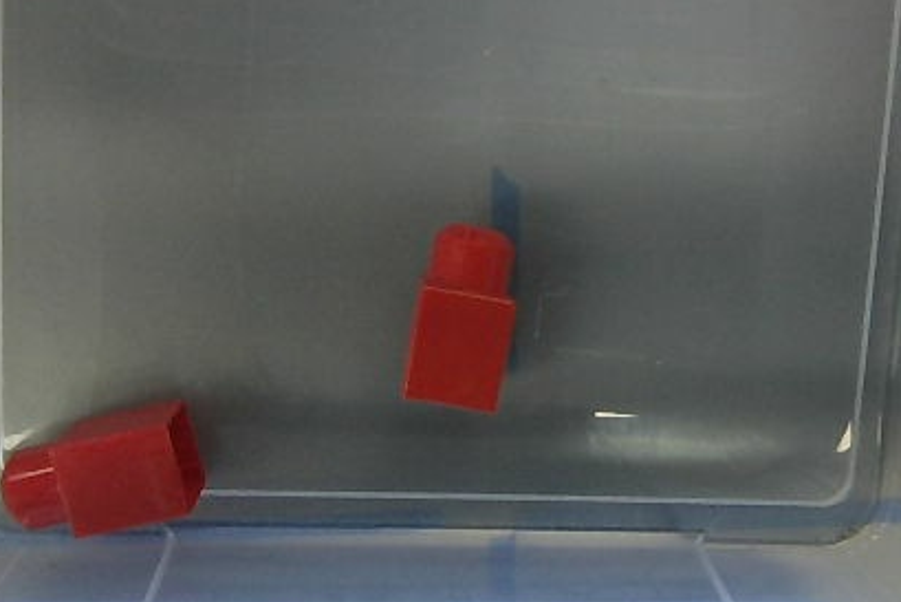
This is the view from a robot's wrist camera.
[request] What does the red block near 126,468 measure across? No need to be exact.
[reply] approximately 4 centimeters
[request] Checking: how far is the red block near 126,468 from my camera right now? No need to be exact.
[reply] approximately 32 centimeters
